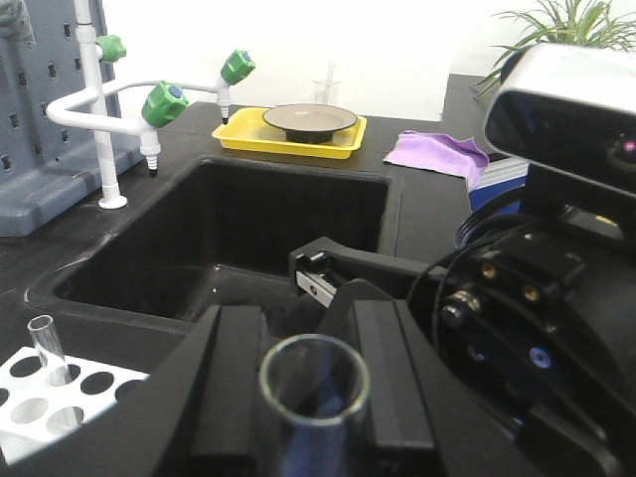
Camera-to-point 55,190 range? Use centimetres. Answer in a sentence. In camera coordinates, point 55,190 has a depth of 75.5 cm.
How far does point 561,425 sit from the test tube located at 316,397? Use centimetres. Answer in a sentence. As the crow flies, the test tube located at 316,397 to point 561,425 is 9.6 cm.
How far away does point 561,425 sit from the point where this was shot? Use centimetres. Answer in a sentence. Along the camera's viewing axis, point 561,425 is 15.0 cm out.
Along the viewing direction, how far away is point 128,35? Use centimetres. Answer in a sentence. Point 128,35 sits 122.7 cm from the camera.
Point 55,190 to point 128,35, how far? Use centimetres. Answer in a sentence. Measured point to point, point 55,190 and point 128,35 are 63.0 cm apart.
